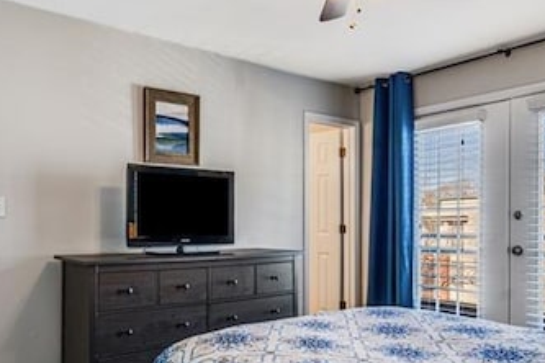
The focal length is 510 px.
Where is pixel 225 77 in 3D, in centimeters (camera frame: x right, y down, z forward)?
(-38, -79, 395)

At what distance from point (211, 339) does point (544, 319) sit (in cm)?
270

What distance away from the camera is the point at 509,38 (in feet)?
12.3

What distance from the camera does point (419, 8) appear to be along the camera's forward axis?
3.23 metres

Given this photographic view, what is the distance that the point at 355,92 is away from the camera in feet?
16.3

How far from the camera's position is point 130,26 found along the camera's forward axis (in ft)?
10.9

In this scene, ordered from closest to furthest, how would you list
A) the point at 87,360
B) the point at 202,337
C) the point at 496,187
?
1. the point at 202,337
2. the point at 87,360
3. the point at 496,187

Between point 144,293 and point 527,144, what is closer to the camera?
point 144,293

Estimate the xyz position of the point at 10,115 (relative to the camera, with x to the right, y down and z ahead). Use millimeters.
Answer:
(-1523, -383, 2866)

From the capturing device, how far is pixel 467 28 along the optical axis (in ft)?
11.7

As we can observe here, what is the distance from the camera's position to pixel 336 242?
4.98 meters

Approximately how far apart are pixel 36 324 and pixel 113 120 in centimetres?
137

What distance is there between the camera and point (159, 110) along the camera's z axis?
11.5 feet

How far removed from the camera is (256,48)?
3.81 metres

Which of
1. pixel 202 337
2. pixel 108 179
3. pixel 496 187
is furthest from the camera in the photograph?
pixel 496 187

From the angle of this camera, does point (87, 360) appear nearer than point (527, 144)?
Yes

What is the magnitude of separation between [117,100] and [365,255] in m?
2.65

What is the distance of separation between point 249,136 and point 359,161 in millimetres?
1248

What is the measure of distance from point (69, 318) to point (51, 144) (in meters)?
1.05

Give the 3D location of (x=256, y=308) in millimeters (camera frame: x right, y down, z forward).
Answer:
(-115, 837, 3314)

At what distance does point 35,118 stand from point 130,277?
1130mm

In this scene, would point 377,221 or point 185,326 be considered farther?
point 377,221

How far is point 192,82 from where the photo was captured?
374cm
